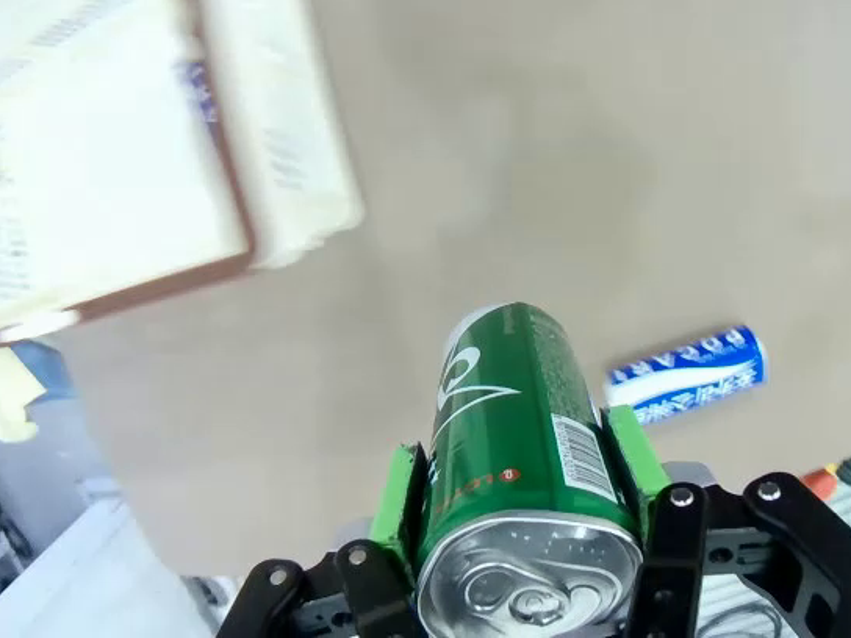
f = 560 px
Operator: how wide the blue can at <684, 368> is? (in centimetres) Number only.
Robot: 5.4
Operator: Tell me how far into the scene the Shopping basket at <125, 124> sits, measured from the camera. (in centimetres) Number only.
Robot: 42.5
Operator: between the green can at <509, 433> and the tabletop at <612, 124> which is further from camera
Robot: tabletop
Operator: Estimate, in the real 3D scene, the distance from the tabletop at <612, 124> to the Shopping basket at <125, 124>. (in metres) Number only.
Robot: 0.431
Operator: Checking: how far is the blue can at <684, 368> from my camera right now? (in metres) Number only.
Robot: 0.444
